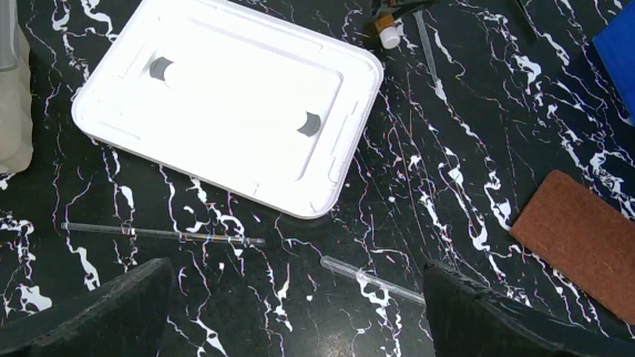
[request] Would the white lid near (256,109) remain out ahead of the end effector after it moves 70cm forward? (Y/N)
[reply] N
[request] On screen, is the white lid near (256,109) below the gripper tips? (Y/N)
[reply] N.
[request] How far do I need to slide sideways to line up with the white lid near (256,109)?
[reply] That's 1.9in left.
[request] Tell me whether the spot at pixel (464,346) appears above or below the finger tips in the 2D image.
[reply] In the 2D image, the spot at pixel (464,346) is below the finger tips.
